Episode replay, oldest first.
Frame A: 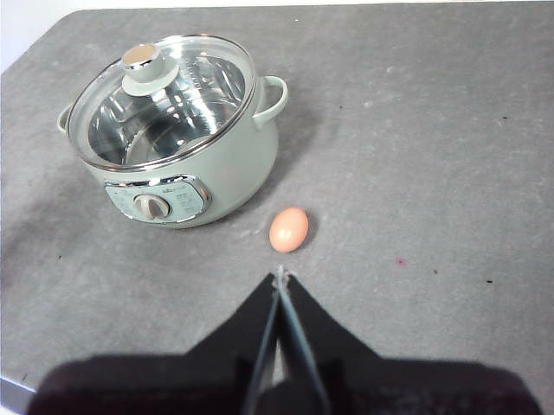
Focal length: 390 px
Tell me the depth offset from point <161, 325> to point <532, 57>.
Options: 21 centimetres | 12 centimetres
12 centimetres
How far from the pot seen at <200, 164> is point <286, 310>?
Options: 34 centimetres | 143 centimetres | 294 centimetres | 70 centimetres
34 centimetres
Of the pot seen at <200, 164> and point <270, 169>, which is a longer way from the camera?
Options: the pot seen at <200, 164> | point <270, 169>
point <270, 169>
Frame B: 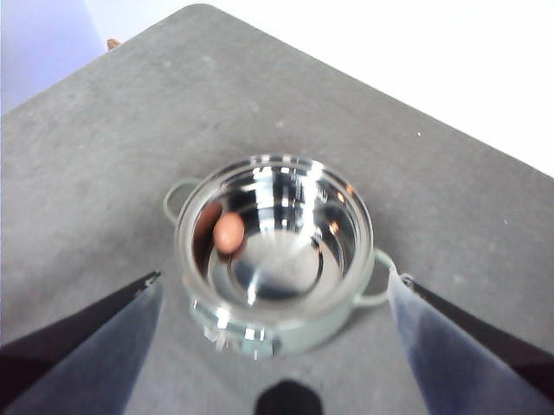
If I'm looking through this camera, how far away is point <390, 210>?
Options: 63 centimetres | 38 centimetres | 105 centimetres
63 centimetres
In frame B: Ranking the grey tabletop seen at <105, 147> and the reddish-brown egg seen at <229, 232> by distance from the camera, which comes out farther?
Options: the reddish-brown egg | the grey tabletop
the grey tabletop
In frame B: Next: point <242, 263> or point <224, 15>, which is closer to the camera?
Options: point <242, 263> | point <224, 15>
point <242, 263>
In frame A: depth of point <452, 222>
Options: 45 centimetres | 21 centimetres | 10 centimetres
45 centimetres
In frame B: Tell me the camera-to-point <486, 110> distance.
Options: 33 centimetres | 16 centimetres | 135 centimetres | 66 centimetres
66 centimetres
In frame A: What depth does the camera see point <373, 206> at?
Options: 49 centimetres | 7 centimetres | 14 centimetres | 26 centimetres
49 centimetres
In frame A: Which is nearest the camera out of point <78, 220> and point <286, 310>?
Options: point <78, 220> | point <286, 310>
point <286, 310>
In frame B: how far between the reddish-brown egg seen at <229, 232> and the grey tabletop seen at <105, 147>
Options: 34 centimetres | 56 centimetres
34 centimetres
